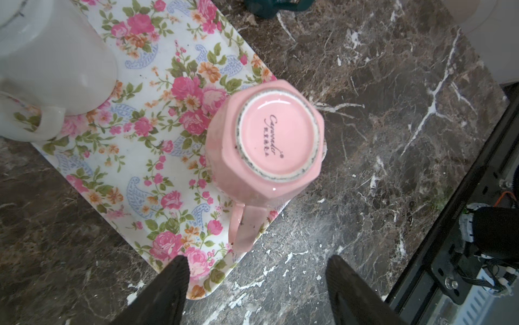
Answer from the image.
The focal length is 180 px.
horizontal and vertical TCP correction for the white mug near (x=58, y=64) (cm)	left by 14 / up by 9
the floral tray near (x=127, y=151) forward separation from fingertips along the gripper's pointing direction (cm)	11
planar fingertip move to the handle near (x=53, y=114) (cm)	left by 17 / up by 5
wrist image vertical delta from the gripper axis to the pink ceramic mug near (x=265, y=131) (cm)	up by 6
the floral tray near (x=127, y=151) lateral offset relative to the gripper (cm)	left by 13
jaw tips to the pink ceramic mug near (x=265, y=131) forward along the tool axis (cm)	3
